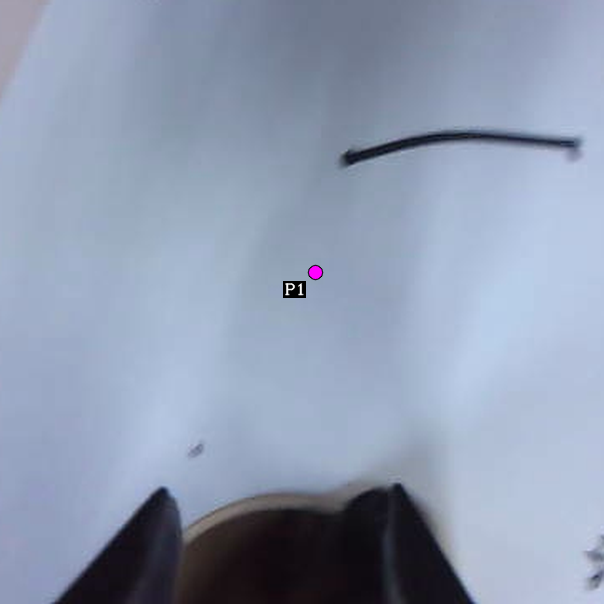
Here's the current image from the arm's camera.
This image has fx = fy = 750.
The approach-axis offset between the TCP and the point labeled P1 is 144 mm.
